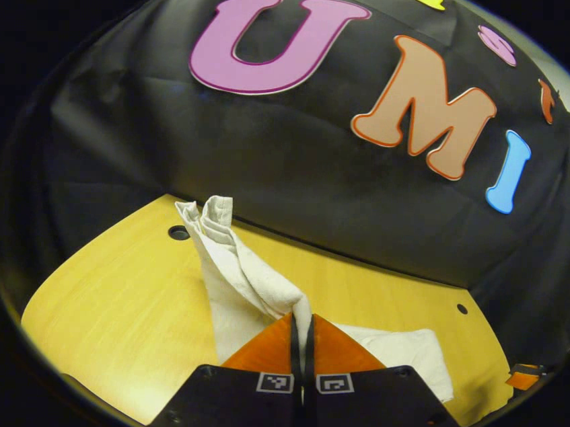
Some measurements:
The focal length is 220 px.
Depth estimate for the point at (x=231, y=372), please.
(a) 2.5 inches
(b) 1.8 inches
a
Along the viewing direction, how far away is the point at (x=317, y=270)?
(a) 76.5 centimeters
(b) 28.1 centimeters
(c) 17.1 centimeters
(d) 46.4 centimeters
d
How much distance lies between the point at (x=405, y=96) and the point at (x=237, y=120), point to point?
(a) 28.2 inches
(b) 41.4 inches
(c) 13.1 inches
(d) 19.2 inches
c
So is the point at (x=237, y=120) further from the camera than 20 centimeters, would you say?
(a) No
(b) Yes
b
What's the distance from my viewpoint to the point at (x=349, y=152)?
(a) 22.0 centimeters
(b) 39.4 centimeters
b
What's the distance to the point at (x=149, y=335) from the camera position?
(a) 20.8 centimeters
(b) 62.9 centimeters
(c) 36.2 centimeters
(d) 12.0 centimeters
a
